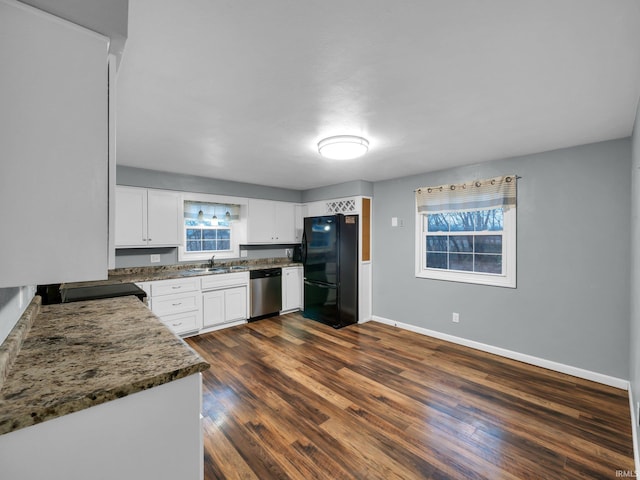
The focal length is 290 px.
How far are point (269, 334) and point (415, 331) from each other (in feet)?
6.76

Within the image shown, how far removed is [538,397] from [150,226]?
15.3 feet

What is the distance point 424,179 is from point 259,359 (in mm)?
3146

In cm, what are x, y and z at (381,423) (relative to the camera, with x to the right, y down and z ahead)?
(45, 136, 213)

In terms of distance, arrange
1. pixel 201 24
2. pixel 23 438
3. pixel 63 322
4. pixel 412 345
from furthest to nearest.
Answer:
pixel 412 345
pixel 63 322
pixel 201 24
pixel 23 438

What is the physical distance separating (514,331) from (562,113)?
89.3 inches

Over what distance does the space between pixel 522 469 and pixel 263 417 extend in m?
1.71

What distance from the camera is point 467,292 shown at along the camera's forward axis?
3.58 meters

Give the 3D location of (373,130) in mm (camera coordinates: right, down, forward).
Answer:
(445, -912, 2400)

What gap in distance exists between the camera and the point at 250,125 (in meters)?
2.33

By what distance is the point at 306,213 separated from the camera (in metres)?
5.60

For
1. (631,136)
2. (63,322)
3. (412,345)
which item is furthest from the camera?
(412,345)

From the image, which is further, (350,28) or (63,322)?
(63,322)

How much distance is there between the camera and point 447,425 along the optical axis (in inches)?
83.3

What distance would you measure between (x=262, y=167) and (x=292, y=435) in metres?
2.94

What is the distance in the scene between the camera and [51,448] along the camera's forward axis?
0.80m

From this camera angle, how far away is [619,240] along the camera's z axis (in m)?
2.62

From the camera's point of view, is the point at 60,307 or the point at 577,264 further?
the point at 577,264

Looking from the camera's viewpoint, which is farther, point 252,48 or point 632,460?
point 632,460

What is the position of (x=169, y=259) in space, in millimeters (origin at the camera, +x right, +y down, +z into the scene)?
(-2220, 288, 4254)

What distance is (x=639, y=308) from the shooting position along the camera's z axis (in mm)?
1780

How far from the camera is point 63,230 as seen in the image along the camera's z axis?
0.82m

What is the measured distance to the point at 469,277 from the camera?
359 centimetres
